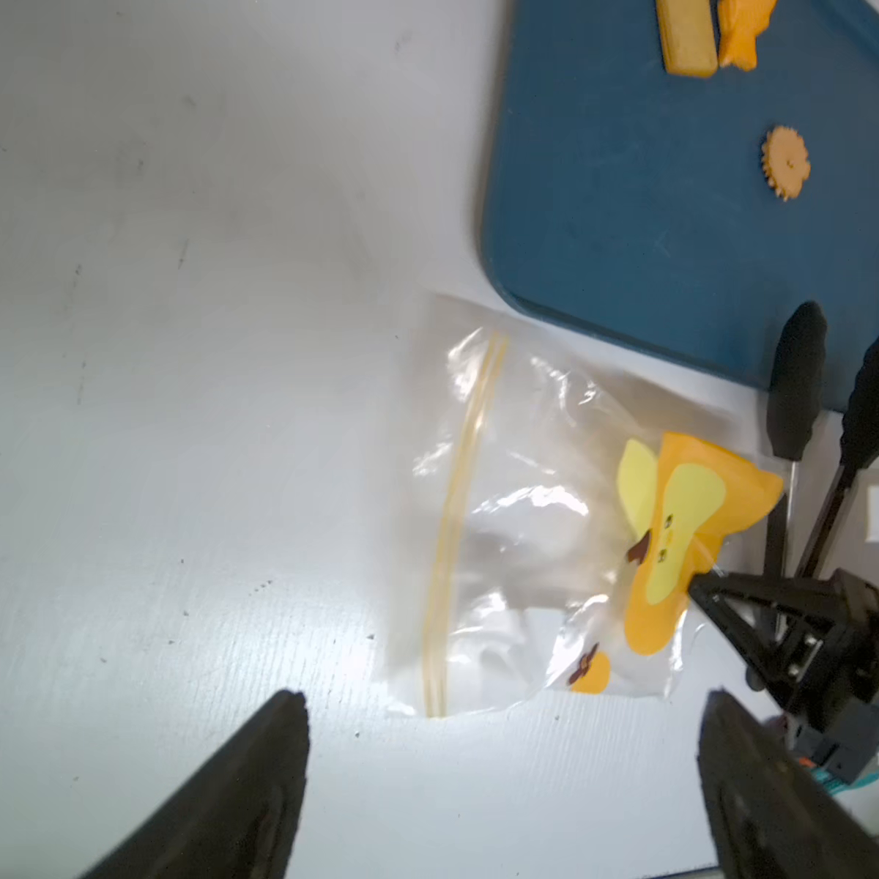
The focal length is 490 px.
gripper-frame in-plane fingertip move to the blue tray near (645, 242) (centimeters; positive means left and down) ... [-8.1, -5.4]
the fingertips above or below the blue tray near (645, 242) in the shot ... below
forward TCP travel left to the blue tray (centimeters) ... 23.6
